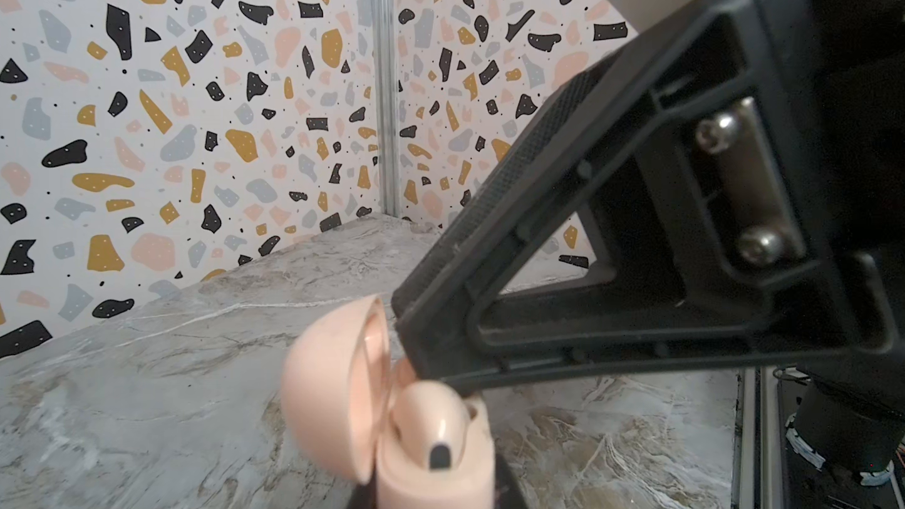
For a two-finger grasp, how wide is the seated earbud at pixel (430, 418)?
~0.013 metres.
